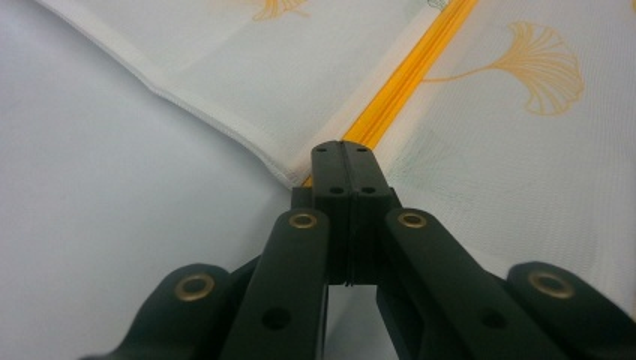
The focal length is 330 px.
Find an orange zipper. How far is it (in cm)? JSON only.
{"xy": [408, 75], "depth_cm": 14.1}
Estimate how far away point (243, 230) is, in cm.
10.5
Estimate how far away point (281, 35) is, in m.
0.146
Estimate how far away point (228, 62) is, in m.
0.136
